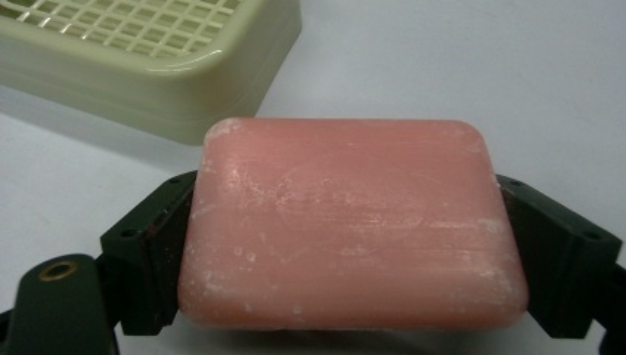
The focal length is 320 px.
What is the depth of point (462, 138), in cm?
7.7
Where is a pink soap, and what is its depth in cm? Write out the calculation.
Position in the image: (350, 235)
Opposite edges: (189, 224), (508, 224)
Apparent size = 508 - 189 = 319 px
Physical size ≈ 6.8 cm
Depth = focal length × physical size / apparent size = 320 × 6.8 / 319 = 6.8 cm
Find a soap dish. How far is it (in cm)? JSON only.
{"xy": [161, 64], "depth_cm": 9.0}
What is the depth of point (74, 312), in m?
0.050
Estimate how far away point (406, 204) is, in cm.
6.7
